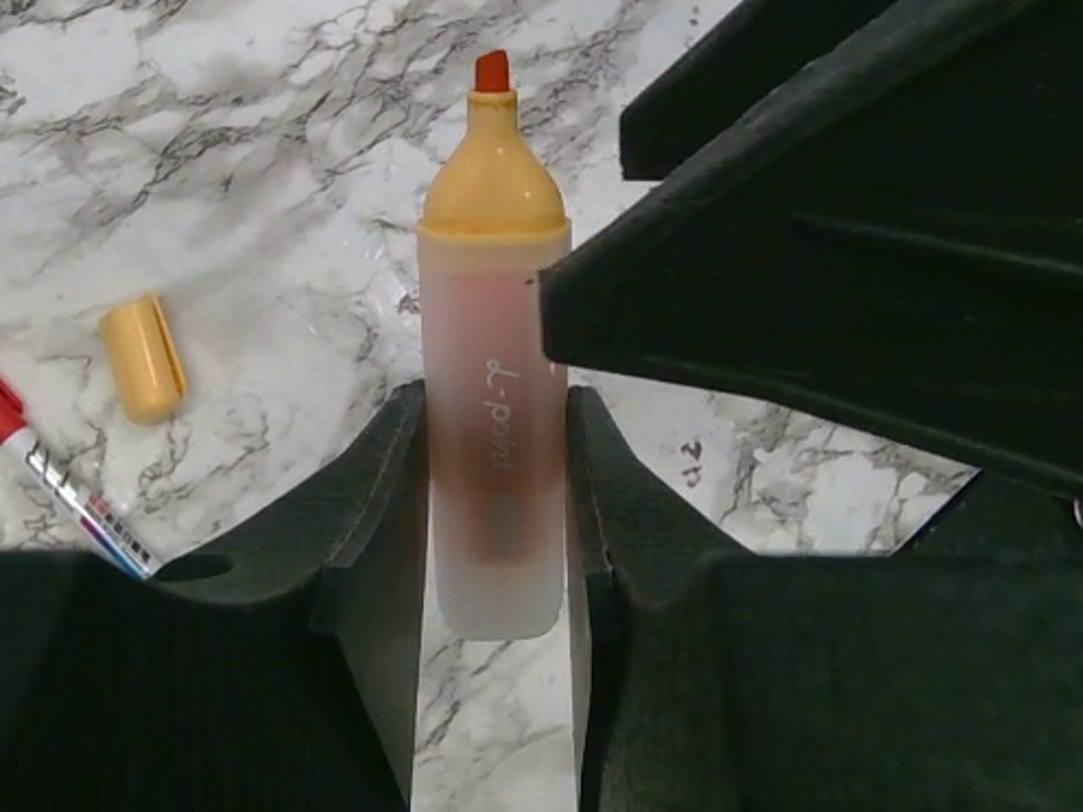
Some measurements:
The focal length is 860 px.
The actual length of the yellow cap at (151, 385) is close to 4.1 centimetres.
A gripper closing on the yellow cap at (151, 385) needs an opening of about 2.1 centimetres.
The camera is separated from the yellow cap at (151, 385) by 29.2 centimetres.
